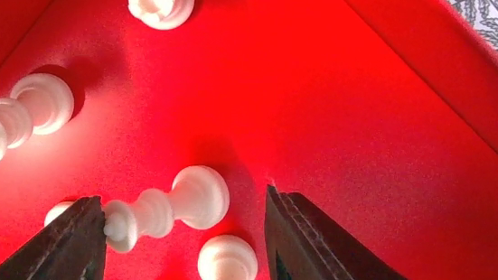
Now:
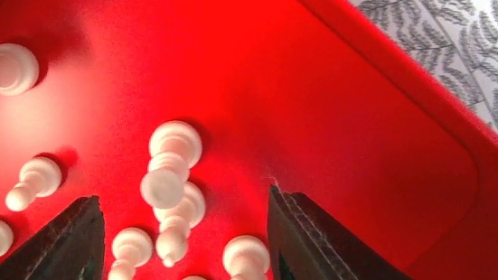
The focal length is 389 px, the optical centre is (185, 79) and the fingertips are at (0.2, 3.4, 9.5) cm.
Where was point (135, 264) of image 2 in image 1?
out of view
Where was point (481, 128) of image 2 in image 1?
out of view
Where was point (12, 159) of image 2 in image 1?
[32, 206]
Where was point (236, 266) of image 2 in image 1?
out of view
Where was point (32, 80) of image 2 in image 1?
[66, 117]
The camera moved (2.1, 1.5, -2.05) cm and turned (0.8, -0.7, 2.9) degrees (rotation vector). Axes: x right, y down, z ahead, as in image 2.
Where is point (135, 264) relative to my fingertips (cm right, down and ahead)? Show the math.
In image 1: out of view, so can't triangulate
Estimated depth ~ 14.4 cm
Right of the camera = (x - centre x) * depth / focal length = (135 - 185) * 14.4 / 389 = -1.9 cm
Down from the camera = (y - centre y) * depth / focal length = (264 - 79) * 14.4 / 389 = 6.8 cm
Offset = (right, down, depth) - fingertips = (-1.9, 6.8, 14.4) - (0.2, 3.4, 9.5) = (-2.1, 3.4, 4.9) cm
Between the fingers? no
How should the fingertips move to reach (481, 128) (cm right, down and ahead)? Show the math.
In image 1: out of view, so can't triangulate
Estimated depth ~ 8.2 cm
Right of the camera = (x - centre x) * depth / focal length = (481 - 185) * 8.2 / 389 = 6.2 cm
Down from the camera = (y - centre y) * depth / focal length = (128 - 79) * 8.2 / 389 = 1.0 cm
Offset = (right, down, depth) - fingertips = (6.2, 1.0, 8.2) - (0.2, 3.4, 9.5) = (6.0, -2.4, -1.3) cm
Between the fingers? no
